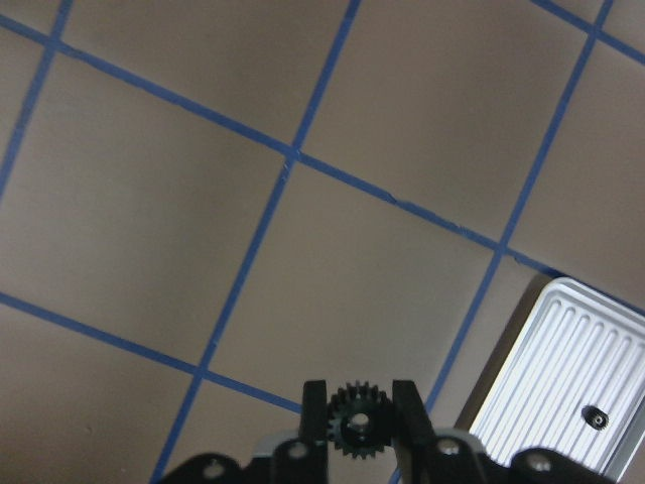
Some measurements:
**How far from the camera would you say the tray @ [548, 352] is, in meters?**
0.513 m

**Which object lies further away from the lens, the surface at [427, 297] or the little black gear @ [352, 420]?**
The surface at [427, 297]

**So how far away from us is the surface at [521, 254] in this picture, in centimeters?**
49.7 cm

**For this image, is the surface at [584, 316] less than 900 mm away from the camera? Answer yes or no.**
Yes

